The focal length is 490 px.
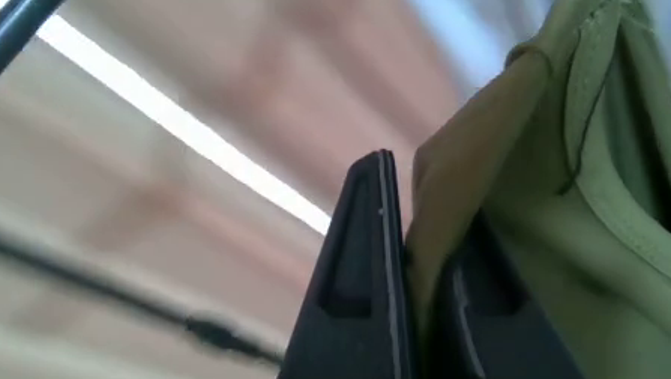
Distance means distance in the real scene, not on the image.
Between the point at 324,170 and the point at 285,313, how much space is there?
31.3 cm

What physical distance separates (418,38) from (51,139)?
554mm

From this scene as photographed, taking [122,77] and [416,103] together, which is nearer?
[122,77]

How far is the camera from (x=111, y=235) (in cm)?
72.5

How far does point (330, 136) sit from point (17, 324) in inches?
21.36

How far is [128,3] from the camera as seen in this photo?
593 millimetres

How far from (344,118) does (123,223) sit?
368 mm

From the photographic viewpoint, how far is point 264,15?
0.662 meters

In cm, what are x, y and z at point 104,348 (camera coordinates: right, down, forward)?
(-38.0, 26.1, 82.2)

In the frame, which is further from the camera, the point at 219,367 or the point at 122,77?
the point at 219,367

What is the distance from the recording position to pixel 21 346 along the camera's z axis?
2.465 feet

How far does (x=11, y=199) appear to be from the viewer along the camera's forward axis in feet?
2.095

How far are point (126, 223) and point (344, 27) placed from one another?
435mm

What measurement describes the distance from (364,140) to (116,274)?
44.0 cm

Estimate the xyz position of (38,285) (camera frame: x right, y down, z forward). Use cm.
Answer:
(-42.5, 13.7, 72.0)

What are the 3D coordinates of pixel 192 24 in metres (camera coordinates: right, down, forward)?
(-0.183, -0.213, 0.638)

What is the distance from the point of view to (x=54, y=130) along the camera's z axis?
630 mm

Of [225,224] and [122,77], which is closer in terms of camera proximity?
[122,77]

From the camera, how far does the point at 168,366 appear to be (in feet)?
2.966

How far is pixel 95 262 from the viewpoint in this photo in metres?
0.726

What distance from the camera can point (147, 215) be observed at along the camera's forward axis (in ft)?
2.445
